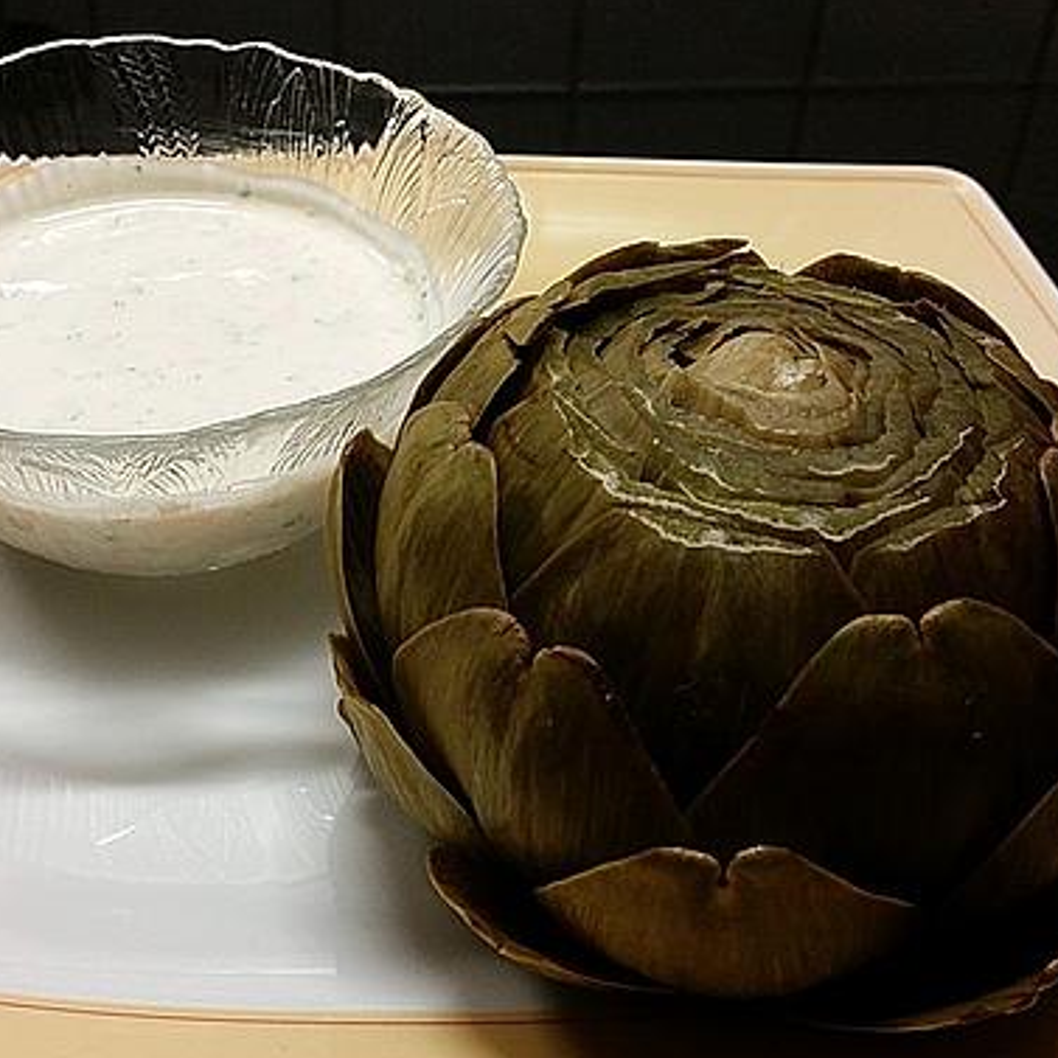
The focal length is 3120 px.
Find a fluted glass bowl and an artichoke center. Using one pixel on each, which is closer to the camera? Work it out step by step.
Fluted glass bowl: at (150, 122), depth ≈ 57.7 cm
Artichoke center: at (773, 388), depth ≈ 41.9 cm
Depths: 41.9 < 57.7
Closer to the camera: artichoke center
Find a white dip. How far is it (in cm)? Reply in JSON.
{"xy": [141, 298], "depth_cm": 53.0}
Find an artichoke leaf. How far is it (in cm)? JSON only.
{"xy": [905, 750], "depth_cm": 40.2}
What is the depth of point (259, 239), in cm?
55.2
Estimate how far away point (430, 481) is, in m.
0.43
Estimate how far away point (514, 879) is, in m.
0.43
